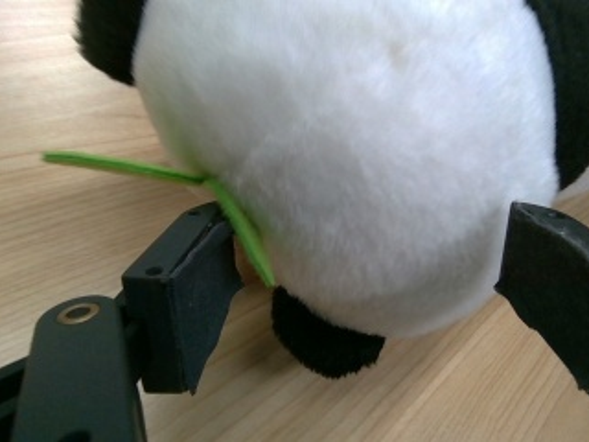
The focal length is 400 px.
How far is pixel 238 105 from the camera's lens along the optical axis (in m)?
0.100

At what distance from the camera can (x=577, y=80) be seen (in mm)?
111

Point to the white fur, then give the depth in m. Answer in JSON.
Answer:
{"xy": [363, 155], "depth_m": 0.098}

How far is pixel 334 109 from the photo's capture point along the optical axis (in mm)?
96

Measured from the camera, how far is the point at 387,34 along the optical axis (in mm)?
95

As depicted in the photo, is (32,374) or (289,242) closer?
(32,374)

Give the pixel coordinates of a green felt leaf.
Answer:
[126,166]

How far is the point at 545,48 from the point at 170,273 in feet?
0.375

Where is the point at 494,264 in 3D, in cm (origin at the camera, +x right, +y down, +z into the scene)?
(5.7, 1.2, 11.0)

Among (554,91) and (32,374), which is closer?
(32,374)

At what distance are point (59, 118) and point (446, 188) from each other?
0.515 feet

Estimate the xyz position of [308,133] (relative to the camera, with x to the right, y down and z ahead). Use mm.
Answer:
(4, -21, 98)

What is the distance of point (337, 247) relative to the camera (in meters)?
0.107

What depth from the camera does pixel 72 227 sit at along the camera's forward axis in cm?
14.9

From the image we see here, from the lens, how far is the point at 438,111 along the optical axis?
98mm

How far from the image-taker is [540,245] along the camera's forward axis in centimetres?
8.0

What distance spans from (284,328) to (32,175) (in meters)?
0.109

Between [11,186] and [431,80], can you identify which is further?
[11,186]

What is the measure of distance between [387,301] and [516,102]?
6.6 centimetres
